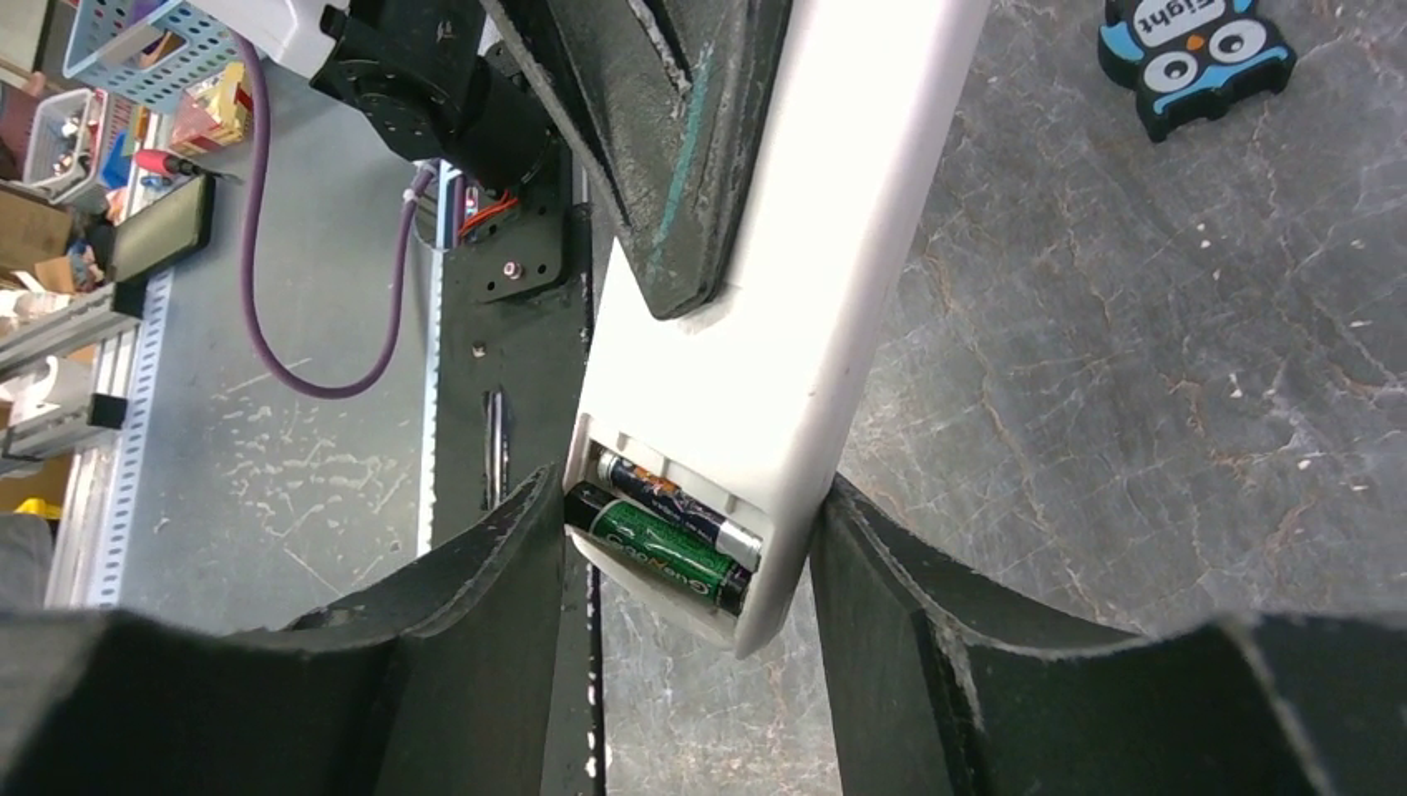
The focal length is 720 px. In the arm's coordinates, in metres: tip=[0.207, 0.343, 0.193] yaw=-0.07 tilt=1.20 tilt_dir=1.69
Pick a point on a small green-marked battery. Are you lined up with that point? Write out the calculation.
Small green-marked battery: pixel (613, 521)
Where the gripper would land if it went straight down: (692, 480)
Error right in the image ≈ -0.010 m
Error up in the image ≈ -0.009 m
Image right, in the arm's axes = (cos(yaw), sin(yaw)) = (cos(-0.07), sin(-0.07)) = (0.998, -0.070)
Image up, in the arm's axes = (-sin(yaw), cos(yaw)) = (0.070, 0.998)
Move = error right × image right + error up × image up = -0.010 × (0.998, -0.070) + (-0.009) × (0.070, 0.998) = (-0.011, -0.008) m
Target = tip + move = (0.207, 0.343) + (-0.011, -0.008) = (0.196, 0.335) m
Distance to move = √((-0.011)² + (-0.008)²) = 0.014 m
Lined up (within 0.02 m)? 0.014 < 0.02, so yes
